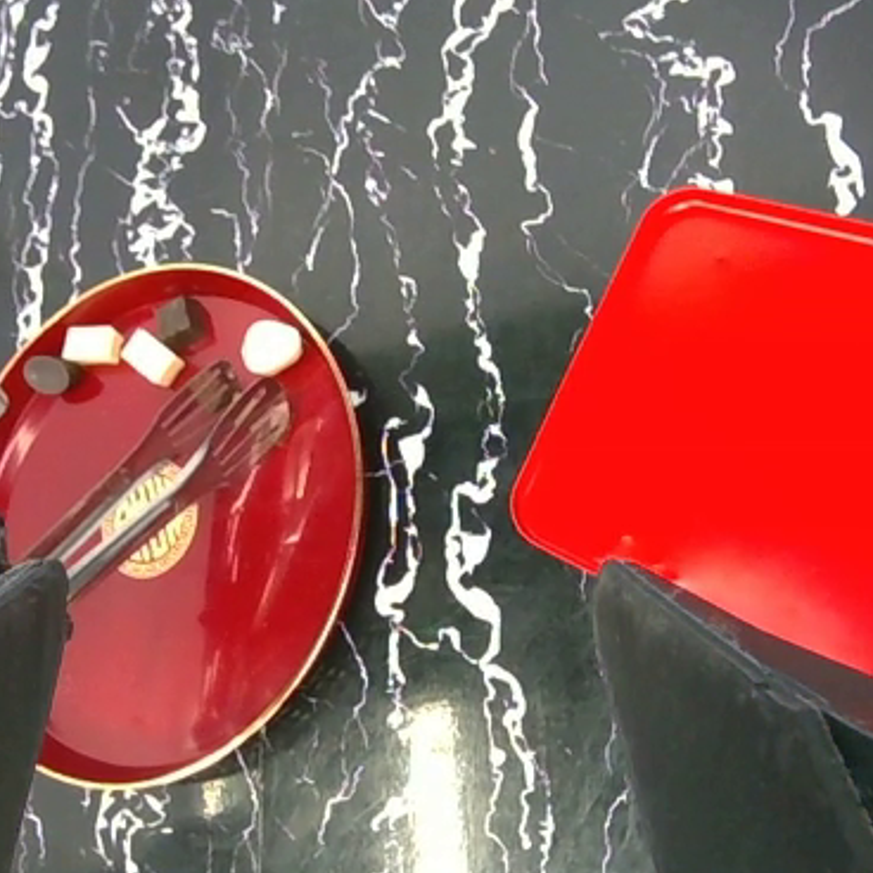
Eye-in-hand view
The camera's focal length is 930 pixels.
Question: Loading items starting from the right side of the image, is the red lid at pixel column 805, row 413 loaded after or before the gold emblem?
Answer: Before

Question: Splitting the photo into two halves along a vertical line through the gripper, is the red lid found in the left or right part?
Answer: Right

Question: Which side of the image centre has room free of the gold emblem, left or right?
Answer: Right

